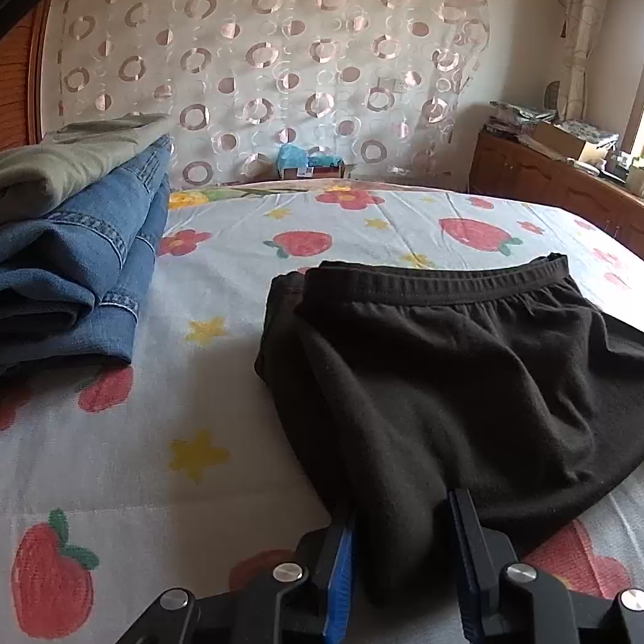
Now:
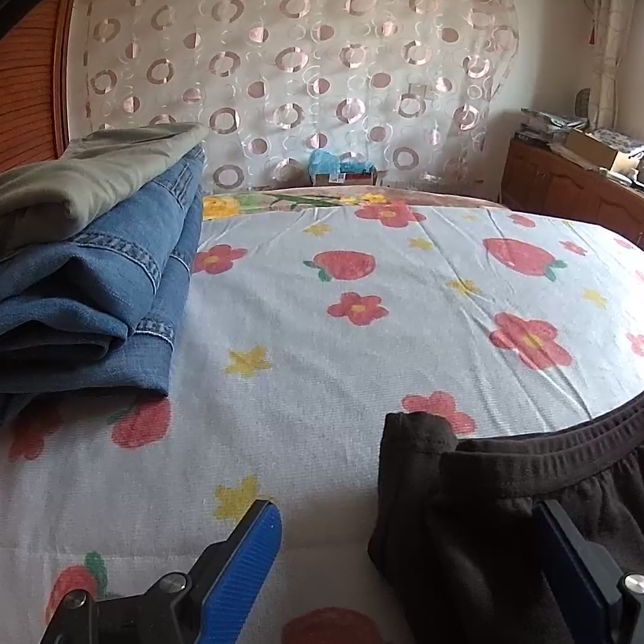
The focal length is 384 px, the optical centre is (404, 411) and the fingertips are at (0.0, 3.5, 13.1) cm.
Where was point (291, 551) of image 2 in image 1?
[240, 496]
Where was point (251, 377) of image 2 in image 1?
[209, 343]
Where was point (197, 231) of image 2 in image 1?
[163, 216]
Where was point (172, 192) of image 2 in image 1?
[139, 177]
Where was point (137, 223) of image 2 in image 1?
[106, 203]
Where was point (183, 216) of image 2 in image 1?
[149, 199]
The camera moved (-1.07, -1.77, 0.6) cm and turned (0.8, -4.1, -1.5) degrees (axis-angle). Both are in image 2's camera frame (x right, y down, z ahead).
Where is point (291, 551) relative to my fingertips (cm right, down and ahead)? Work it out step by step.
Match in image 1: (240, 496)
Lens distortion: too large to triangulate
Depth ≈ 12.2 cm
Right of the camera ≈ -3.9 cm
Down from the camera ≈ 4.8 cm
From the fingertips = (right, down, depth) − fingertips = (-3.9, 4.8, 12.2) − (0.0, 3.5, 13.1) = (-3.9, 1.3, -0.9) cm
Between the fingers? maybe
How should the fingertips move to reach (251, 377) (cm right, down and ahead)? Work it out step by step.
Match in image 1: (209, 343)
Lens distortion: too large to triangulate
Depth ≈ 17.4 cm
Right of the camera ≈ -7.4 cm
Down from the camera ≈ -1.6 cm
From the fingertips = (right, down, depth) − fingertips = (-7.4, -1.6, 17.4) − (0.0, 3.5, 13.1) = (-7.4, -5.1, 4.3) cm
Between the fingers? no
